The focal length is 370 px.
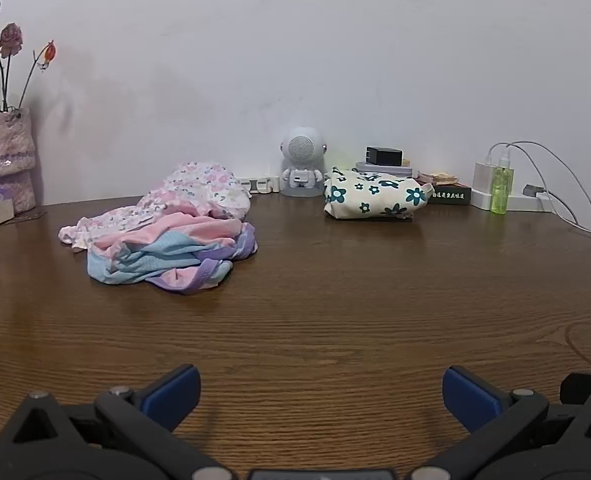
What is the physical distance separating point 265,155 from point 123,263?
1.621ft

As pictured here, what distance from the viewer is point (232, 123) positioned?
74.2 centimetres

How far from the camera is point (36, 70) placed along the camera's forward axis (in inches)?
26.88

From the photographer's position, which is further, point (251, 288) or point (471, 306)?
point (251, 288)

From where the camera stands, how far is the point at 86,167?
2.501ft

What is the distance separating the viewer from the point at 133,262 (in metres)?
0.32

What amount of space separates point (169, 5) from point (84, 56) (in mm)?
226

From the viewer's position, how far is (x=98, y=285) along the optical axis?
0.33 meters

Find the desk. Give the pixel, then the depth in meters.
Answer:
[324, 310], 0.285 meters

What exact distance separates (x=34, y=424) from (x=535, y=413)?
5.10 inches

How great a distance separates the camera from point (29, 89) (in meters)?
0.70

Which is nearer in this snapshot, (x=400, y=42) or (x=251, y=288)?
(x=251, y=288)

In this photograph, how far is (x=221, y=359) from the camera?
0.22 meters

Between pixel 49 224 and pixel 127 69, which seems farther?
pixel 127 69

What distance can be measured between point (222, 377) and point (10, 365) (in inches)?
6.42

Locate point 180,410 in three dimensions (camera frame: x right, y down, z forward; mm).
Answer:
(-42, 59, 118)

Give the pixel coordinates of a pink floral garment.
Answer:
(193, 195)

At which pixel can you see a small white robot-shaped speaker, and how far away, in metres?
(304,165), 0.711 metres

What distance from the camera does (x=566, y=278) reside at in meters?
0.34

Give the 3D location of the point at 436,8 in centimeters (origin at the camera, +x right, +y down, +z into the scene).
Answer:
(29.0, -51.6, 65.6)
